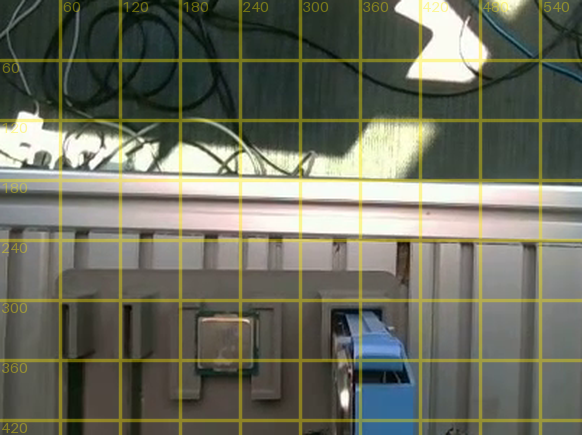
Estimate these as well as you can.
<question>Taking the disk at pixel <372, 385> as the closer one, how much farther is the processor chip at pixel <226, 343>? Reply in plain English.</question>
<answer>The distance from the camera to the processor chip at pixel <226, 343> exceeds that to the disk at pixel <372, 385> by 5.6 inches.</answer>
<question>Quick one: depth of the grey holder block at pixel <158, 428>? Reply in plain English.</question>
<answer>The camera's distance to the grey holder block at pixel <158, 428> comes out to 13.6 inches.</answer>
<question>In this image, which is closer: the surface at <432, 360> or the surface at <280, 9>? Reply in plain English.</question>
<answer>When the surface at <432, 360> and the surface at <280, 9> are compared by distance to the camera, the closer is the surface at <432, 360>.</answer>
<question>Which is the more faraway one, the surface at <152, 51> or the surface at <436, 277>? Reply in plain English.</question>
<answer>When the surface at <152, 51> and the surface at <436, 277> are compared by camera distance, the farther is the surface at <152, 51>.</answer>
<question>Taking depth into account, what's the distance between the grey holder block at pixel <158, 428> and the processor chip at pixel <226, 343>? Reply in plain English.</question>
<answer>distance from the grey holder block at pixel <158, 428> to the processor chip at pixel <226, 343> is roughly 2.7 inches</answer>
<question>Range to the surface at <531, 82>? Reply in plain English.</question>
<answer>The distance from the camera to the surface at <531, 82> is 45.4 inches.</answer>
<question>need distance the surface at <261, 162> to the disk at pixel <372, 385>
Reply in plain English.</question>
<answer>The distance of the surface at <261, 162> from the disk at pixel <372, 385> is about 39.7 inches.</answer>
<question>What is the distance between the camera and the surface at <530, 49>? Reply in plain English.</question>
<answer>The image puts the surface at <530, 49> at a depth of 45.6 inches.</answer>
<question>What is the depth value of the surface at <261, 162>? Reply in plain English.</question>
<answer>From the viewpoint of this photo, the surface at <261, 162> is 46.6 inches away.</answer>
